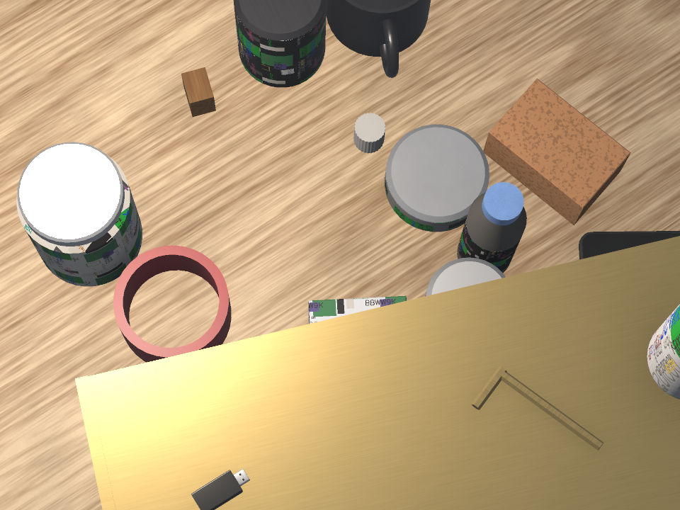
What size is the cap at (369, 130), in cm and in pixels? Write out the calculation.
True size ≈ 3.5 cm
Endpoints: (367, 153), (371, 113)
Apparent size = √((371 - 367)² + (153 - 113)²) = 40 px
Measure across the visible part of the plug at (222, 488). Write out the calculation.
True size ≈ 3.4 cm
Endpoints: (198, 504), (246, 474)
Apparent size = √((246 - 198)² + (504 - 474)²) = 57 px
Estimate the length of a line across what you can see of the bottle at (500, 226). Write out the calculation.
True size ≈ 4.4 cm
Endpoints: (467, 216), (523, 233)
Apparent size = √((523 - 467)² + (233 - 216)²) = 59 px
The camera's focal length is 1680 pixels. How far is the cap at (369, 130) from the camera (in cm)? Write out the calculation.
Distance = focal length × true size / apparent size = 1680 × 3.5 / 40 = 147.0 cm
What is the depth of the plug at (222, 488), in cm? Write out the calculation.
Distance = focal length × true size / apparent size = 1680 × 3.4 / 57 = 100.2 cm
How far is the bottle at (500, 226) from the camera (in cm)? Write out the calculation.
Distance = focal length × true size / apparent size = 1680 × 4.4 / 59 = 125.3 cm
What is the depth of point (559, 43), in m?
1.444
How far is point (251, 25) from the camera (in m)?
1.326
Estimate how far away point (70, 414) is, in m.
1.350
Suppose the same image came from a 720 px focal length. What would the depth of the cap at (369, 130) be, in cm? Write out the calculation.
Distance = focal length × true size / apparent size = 720 × 3.5 / 40 = 63.0 cm
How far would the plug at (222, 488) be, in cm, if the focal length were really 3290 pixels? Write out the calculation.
Distance = focal length × true size / apparent size = 3290 × 3.4 / 57 = 196.2 cm
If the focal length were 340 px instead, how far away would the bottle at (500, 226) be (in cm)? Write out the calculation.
Distance = focal length × true size / apparent size = 340 × 4.4 / 59 = 25.4 cm
